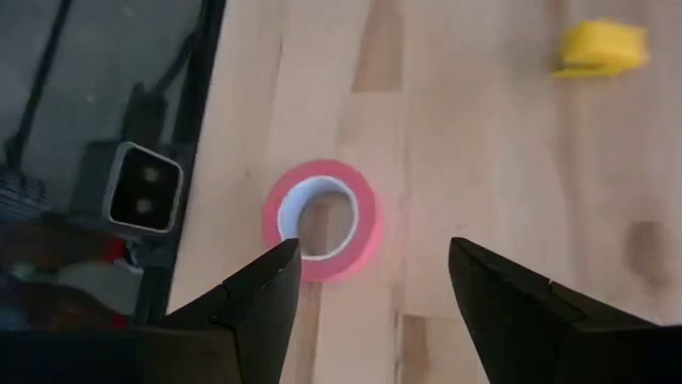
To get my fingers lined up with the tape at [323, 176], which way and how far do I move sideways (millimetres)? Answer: Looks like 23mm left.
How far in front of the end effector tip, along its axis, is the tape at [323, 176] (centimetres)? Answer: 7.5cm ahead.
